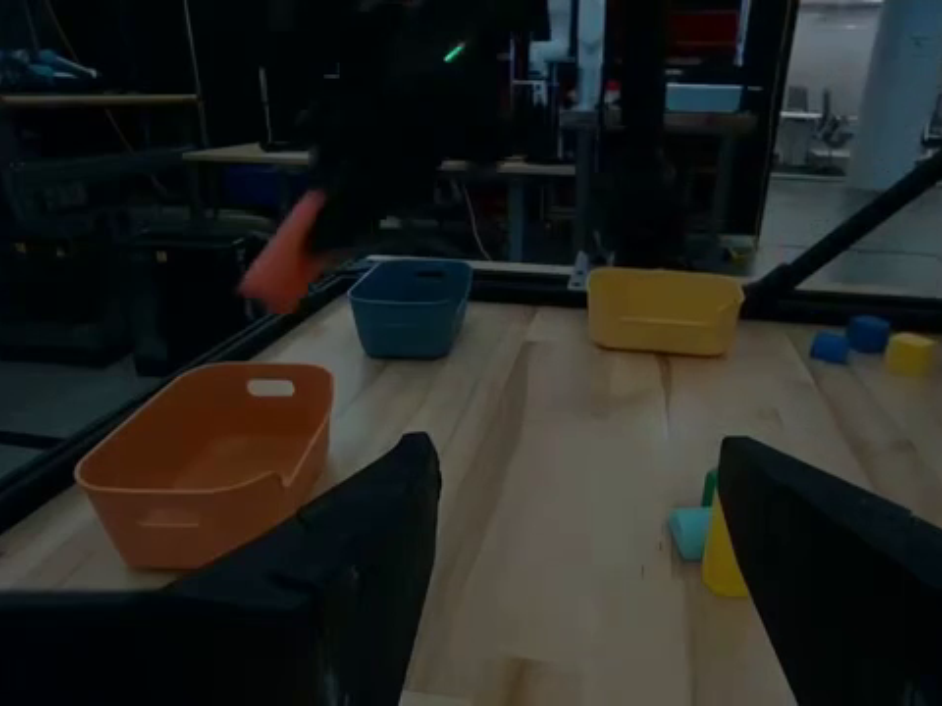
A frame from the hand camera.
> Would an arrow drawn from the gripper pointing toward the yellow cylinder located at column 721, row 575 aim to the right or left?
right
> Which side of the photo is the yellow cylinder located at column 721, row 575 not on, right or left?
left
